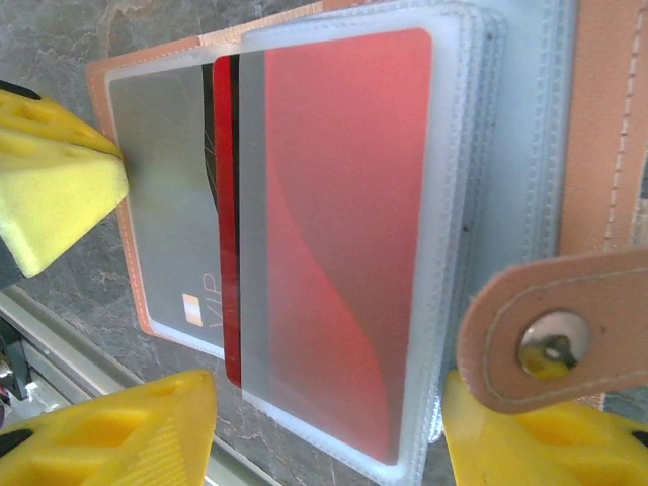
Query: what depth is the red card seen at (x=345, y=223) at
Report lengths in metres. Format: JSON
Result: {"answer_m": 0.077}
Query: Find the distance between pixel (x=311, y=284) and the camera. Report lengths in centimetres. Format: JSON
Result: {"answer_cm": 8.5}
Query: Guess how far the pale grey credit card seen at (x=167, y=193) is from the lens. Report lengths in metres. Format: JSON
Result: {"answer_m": 0.124}
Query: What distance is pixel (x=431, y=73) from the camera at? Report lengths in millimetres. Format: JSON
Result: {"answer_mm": 62}
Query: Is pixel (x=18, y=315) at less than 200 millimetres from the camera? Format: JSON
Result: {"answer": false}
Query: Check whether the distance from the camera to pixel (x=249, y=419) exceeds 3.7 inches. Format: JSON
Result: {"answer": true}
